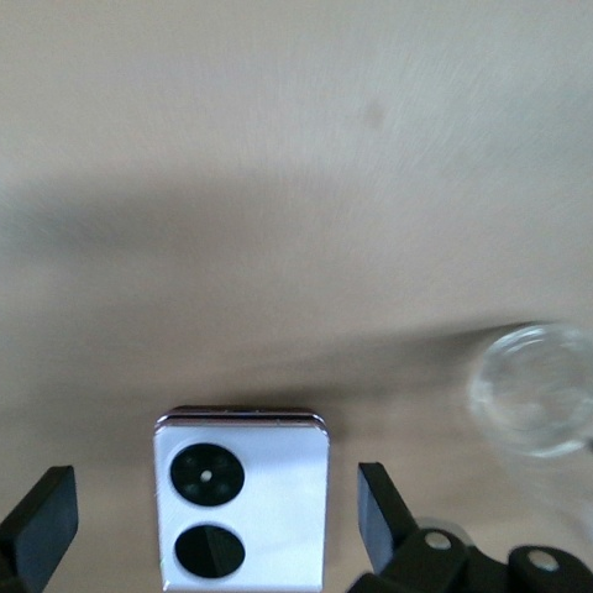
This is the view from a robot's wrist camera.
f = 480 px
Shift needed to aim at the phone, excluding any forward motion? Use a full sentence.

The lateral and vertical move bringing the gripper in line with the phone is 0.3 in right and 1.7 in down.

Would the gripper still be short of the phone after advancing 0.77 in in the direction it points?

Yes

